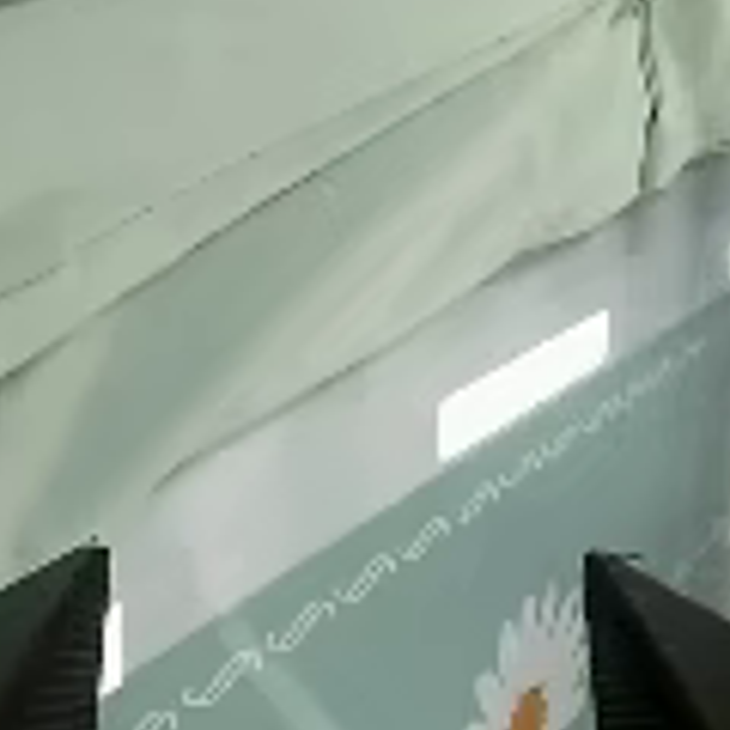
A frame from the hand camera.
Q: Please compute the straight-line distance between point (714, 282) and point (374, 422). Measure in millimeters. A rough figure will do.
A: 309 mm
Q: checking depth order, point (714, 282) or point (361, 422) nearer the camera?
A: point (361, 422)
Q: Need to know if point (374, 422) is further from the camera than point (684, 501).
A: no
Q: point (313, 678) vs point (617, 507), which is further away
A: point (617, 507)
Q: What's the z-distance of point (410, 33) from the camera (millimeters)? A rough figure will do.
A: 396 mm
Q: How far is point (684, 501) away from point (361, 422) (millimeters)? A rough figure will do.
A: 316 mm
Q: How far is point (313, 678) from point (410, 33) (millimeters)? A rough figure will do.
A: 179 mm
